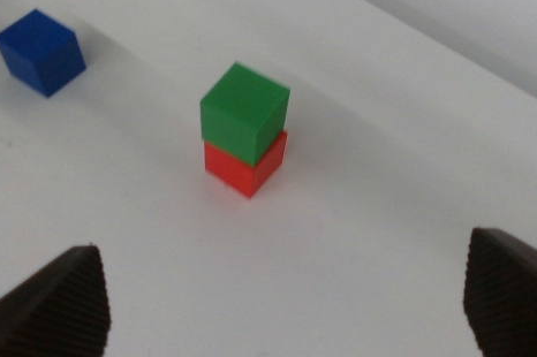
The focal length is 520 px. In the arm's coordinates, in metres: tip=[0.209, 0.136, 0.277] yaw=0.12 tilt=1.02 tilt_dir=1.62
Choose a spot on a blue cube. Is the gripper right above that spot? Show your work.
Blue cube: at (37, 44)
Where the gripper would land: below the image
Error right in the image: about -0.186 m
Error up in the image: about 0.301 m
Image right, in the arm's axes = (cos(yaw), sin(yaw)) = (cos(0.12), sin(0.12)) = (0.993, 0.120)
Image up, in the arm's axes = (-sin(yaw), cos(yaw)) = (-0.120, 0.993)
Move = error right * image right + error up * image up = -0.186 * (0.993, 0.120) + 0.301 * (-0.120, 0.993) = (-0.221, 0.277) m
Target = tip + move = (0.209, 0.136) + (-0.221, 0.277) = (-0.012, 0.413) m
Length of the move = sqrt((-0.221)^2 + 0.277^2) = 0.354 m
Lined up (within 0.02 m)? 0.354 >= 0.02, so no
